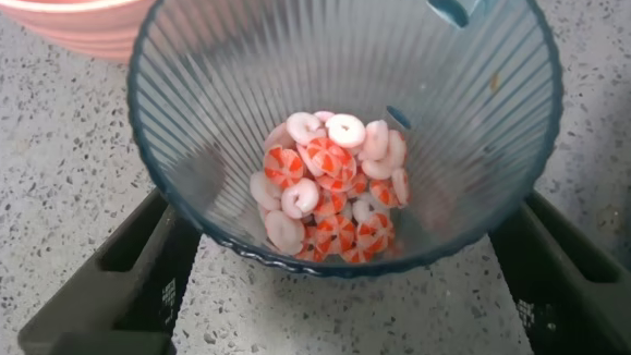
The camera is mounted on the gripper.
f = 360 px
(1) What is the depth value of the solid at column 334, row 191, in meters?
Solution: About 0.130 meters.
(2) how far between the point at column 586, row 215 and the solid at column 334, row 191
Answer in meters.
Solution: Just about 0.122 meters.
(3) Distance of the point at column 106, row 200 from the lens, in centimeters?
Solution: Roughly 17.3 centimeters.
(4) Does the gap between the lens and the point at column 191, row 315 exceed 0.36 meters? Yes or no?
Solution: no
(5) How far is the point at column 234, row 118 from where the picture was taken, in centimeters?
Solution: Looks like 11.6 centimeters.
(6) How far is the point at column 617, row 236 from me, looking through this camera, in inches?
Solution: The point at column 617, row 236 sits about 6.2 inches away.
